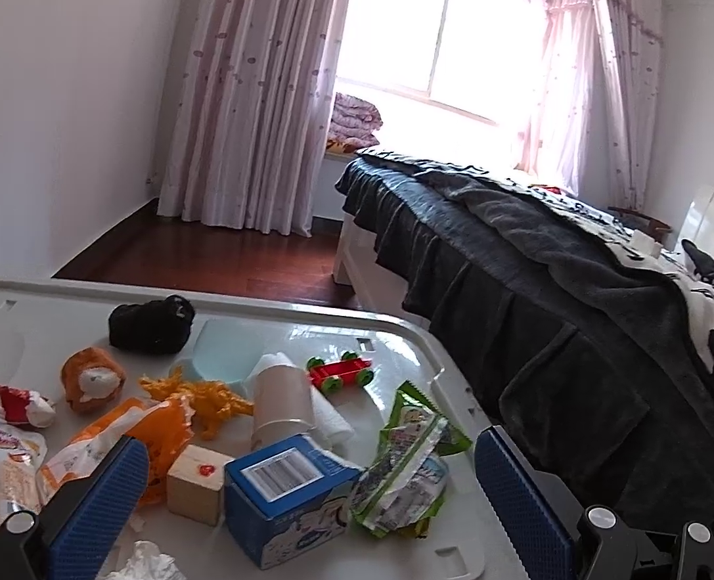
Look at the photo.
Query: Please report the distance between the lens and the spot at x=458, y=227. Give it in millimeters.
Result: 631 mm
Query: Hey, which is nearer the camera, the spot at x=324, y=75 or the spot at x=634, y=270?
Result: the spot at x=634, y=270
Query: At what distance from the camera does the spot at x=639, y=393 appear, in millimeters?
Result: 264 mm
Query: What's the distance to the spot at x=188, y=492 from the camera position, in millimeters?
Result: 207 mm
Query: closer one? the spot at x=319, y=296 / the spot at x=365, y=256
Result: the spot at x=365, y=256
